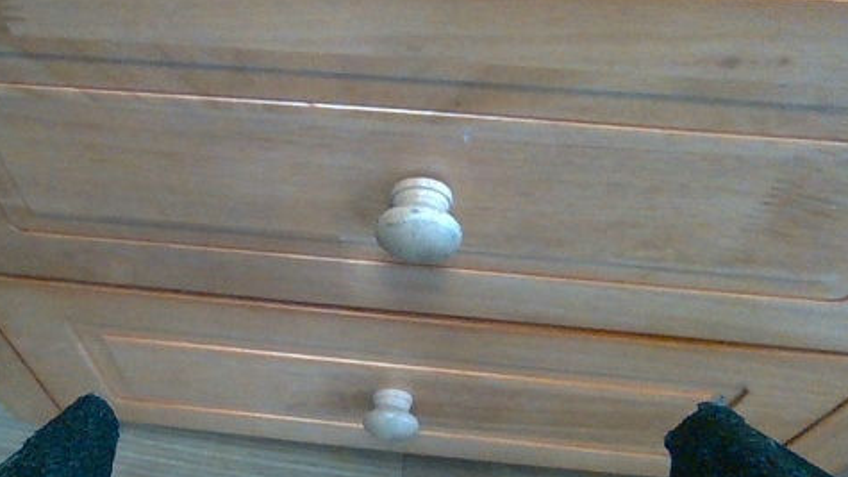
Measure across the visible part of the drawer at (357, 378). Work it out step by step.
Physical span ≈ 36.9 cm
Edges: (17, 346), (815, 422)
Apparent span = √((815 − 17)² + (422 − 346)²) = 802 px
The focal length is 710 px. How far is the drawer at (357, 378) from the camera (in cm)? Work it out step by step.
Distance = focal length × physical span / apparent span = 710 × 36.9 / 802 = 32.7 cm
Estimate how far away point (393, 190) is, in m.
0.212
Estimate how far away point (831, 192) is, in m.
0.194
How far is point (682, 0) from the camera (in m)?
0.154
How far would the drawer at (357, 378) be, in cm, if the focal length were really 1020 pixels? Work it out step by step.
Distance = focal length × physical span / apparent span = 1020 × 36.9 / 802 = 46.9 cm
